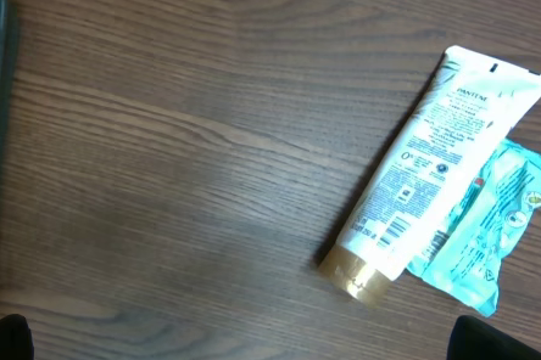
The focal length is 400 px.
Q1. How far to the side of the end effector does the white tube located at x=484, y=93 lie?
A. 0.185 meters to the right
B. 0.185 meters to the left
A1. A.

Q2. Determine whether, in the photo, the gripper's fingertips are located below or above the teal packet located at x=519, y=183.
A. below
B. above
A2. A.

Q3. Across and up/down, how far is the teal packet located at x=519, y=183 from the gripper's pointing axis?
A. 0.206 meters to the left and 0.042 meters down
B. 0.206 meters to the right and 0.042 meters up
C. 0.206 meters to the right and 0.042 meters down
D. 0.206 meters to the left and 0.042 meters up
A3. C.

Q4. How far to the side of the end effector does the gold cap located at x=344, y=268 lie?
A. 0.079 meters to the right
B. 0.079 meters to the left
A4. A.

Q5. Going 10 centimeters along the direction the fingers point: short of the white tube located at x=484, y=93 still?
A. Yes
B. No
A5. A.

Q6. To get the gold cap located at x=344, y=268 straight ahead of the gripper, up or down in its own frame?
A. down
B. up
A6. A.

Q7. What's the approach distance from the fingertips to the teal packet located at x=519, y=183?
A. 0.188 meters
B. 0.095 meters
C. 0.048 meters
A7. A.

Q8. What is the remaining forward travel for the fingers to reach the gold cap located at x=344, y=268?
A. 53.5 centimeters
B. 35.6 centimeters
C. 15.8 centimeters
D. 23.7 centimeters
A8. C.

